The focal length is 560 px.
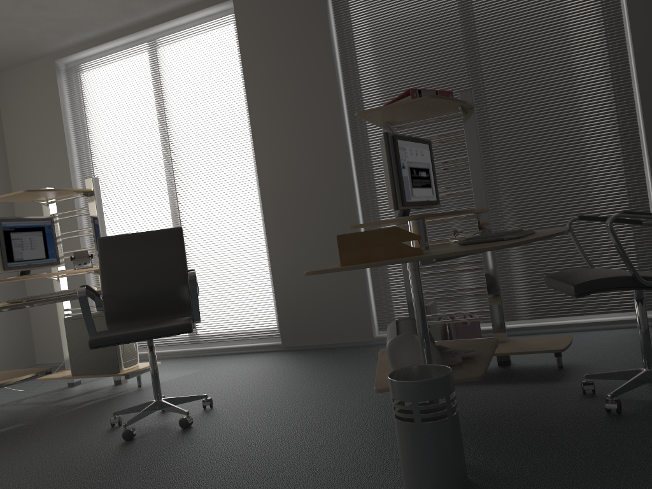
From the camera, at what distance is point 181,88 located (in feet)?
16.4

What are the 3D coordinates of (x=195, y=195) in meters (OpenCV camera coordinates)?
(-1.15, -0.43, 4.97)

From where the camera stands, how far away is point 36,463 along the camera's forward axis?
263 centimetres

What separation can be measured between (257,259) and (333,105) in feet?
4.83

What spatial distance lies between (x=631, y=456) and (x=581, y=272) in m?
0.80

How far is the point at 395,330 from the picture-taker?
7.49 feet

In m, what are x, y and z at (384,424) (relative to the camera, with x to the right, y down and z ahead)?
(0.26, 0.79, 2.48)

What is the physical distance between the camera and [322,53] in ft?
14.4

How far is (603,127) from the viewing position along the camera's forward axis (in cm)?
375

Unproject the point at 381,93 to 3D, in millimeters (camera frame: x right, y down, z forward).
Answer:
(419, -1146, 4299)

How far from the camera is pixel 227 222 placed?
4.86 meters

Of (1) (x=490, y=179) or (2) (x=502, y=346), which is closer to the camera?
(2) (x=502, y=346)

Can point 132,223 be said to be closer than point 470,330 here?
No

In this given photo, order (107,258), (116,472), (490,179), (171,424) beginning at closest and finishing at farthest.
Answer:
1. (116,472)
2. (171,424)
3. (107,258)
4. (490,179)

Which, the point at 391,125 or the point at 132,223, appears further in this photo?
the point at 132,223

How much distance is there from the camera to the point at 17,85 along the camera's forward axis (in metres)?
5.61

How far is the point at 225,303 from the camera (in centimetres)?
506

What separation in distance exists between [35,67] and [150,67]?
4.31ft

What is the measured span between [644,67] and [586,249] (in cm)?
121

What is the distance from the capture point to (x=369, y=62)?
4319 millimetres

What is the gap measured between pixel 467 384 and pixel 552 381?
41 cm

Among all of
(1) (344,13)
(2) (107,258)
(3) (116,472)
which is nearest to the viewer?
(3) (116,472)

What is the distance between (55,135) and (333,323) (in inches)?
130
